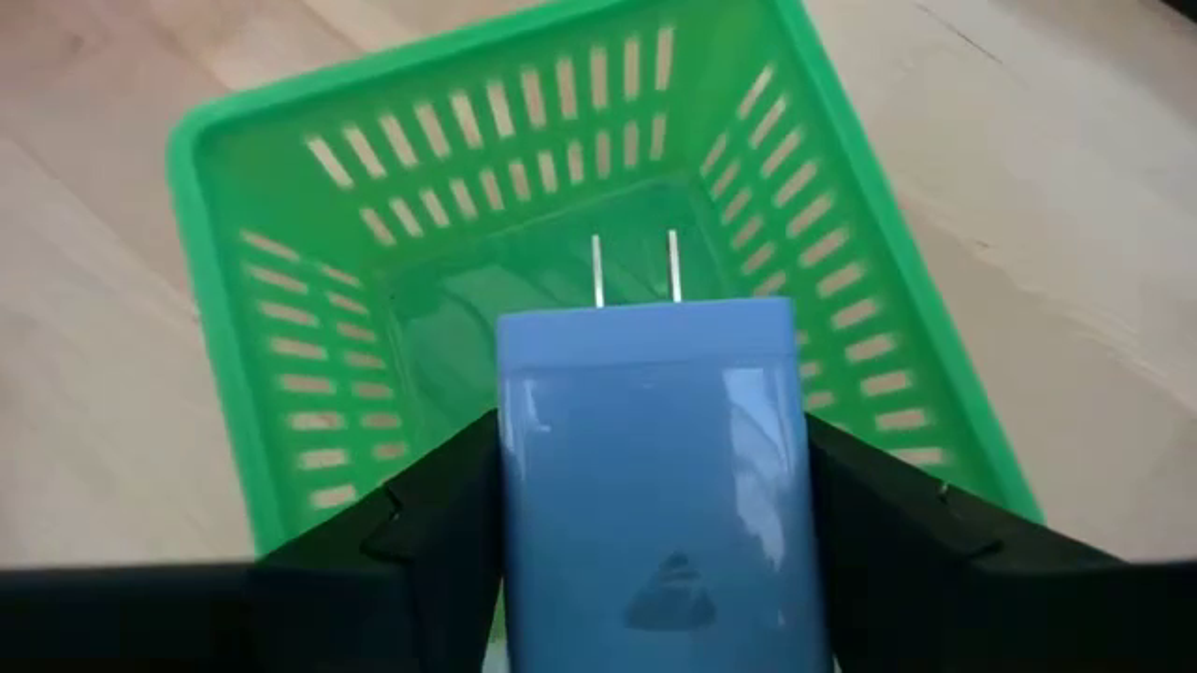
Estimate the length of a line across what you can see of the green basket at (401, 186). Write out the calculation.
Real span ≈ 11.8 cm
Edge pixels: (195, 285), (918, 254)
Span in pixels = √((918 − 195)² + (285 − 254)²) = 724 px
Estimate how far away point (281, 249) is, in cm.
11.8
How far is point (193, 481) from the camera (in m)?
0.149
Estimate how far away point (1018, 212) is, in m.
0.163
